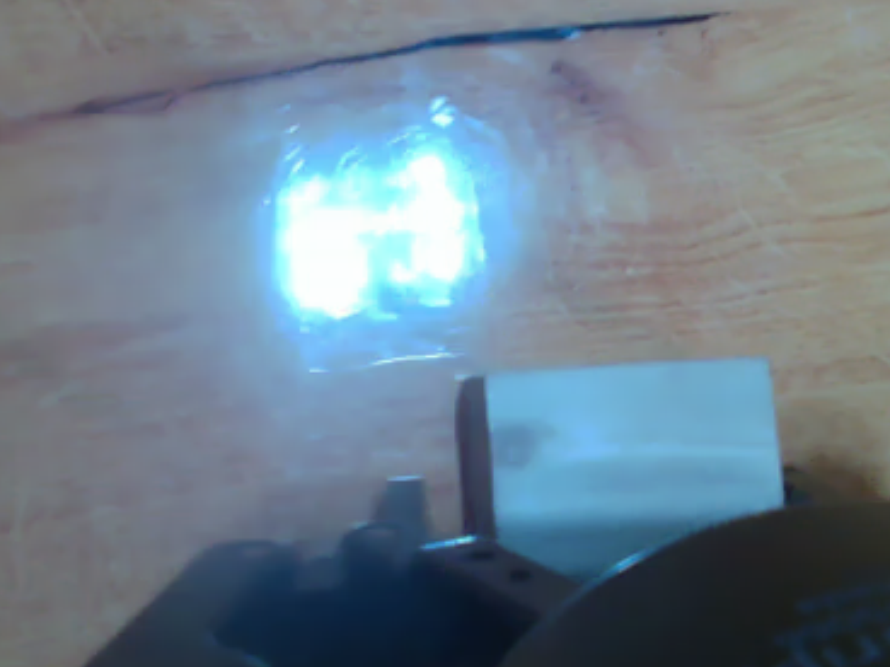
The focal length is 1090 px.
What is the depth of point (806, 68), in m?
0.25
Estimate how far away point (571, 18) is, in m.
0.25
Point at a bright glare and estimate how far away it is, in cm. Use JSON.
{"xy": [378, 225], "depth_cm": 24.3}
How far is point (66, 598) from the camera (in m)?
0.23
